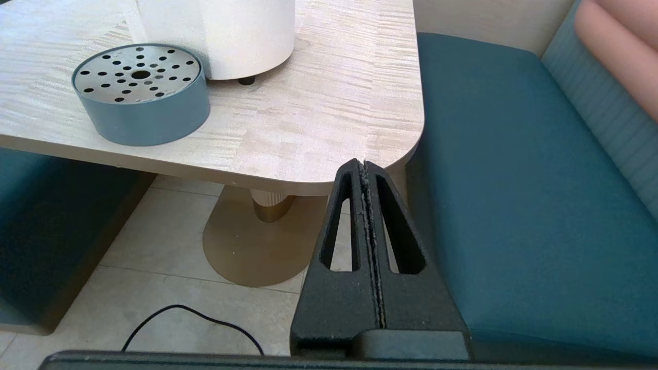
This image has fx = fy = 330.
Taking depth into account, the spot at 70,186 and the spot at 114,197 are 7.3 inches apart.
The camera's distance to the spot at 70,186 comes out to 31.7 inches.
The real-world distance between the spot at 67,209 and the spot at 609,123 is approximately 58.8 inches.
The spot at 67,43 has a depth from the camera of 18.1 inches.
The camera's distance to the spot at 184,257 comes out to 40.3 inches.
The segment joining the spot at 67,43 and the spot at 589,214 has a length of 40.5 inches.
The range from the camera to the spot at 67,209 is 31.9 inches.
Looking through the camera, the spot at 609,123 is about 38.5 inches away.
